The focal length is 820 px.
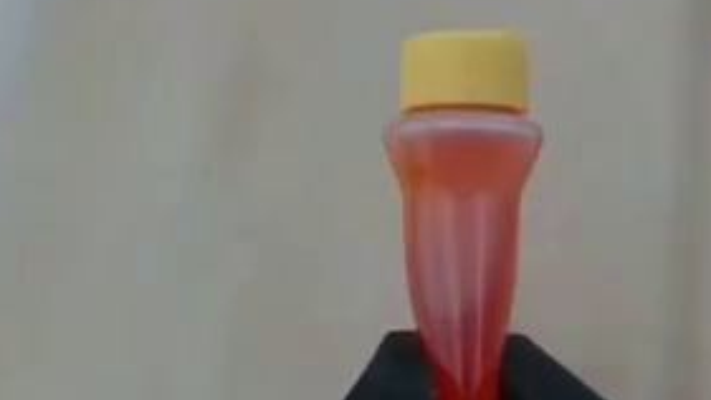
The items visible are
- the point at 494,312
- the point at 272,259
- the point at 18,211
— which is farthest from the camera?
the point at 18,211

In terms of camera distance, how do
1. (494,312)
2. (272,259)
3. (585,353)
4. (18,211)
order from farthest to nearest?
1. (18,211)
2. (272,259)
3. (585,353)
4. (494,312)

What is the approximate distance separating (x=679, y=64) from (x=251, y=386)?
11.0 cm

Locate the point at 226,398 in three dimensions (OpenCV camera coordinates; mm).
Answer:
(-27, 41, 170)

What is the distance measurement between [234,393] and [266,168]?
5.1 cm

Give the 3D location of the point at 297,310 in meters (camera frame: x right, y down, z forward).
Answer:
(-0.012, 0.023, 0.173)

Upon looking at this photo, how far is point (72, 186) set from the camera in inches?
8.11

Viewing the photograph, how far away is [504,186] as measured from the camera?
0.100 metres

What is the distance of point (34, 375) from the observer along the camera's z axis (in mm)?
188

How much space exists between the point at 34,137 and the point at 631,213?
151 mm

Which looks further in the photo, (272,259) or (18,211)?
(18,211)

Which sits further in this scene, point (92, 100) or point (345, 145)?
point (92, 100)

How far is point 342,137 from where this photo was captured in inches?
7.33

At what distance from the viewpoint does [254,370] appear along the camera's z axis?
17.1 cm

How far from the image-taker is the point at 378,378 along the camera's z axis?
0.089 m

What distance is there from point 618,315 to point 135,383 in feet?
0.336

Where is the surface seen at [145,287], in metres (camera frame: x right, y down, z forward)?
(-0.048, 0.020, 0.188)

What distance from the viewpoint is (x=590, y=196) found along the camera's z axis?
162 mm

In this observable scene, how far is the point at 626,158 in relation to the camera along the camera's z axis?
0.162 meters

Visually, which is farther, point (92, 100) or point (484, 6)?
point (92, 100)

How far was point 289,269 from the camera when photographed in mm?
177

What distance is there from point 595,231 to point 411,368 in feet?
0.260

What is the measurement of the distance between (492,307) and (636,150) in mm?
79
